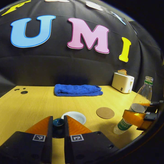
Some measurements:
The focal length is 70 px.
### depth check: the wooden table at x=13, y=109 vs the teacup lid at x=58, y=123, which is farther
My answer is the wooden table.

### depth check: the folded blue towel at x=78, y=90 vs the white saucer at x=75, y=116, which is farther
My answer is the folded blue towel.

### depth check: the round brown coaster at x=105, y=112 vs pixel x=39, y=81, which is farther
My answer is pixel x=39, y=81.

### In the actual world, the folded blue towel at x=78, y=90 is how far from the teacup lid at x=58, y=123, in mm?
Looks like 402 millimetres.

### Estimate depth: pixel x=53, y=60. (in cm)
About 44 centimetres.

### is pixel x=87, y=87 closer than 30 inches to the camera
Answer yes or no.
yes

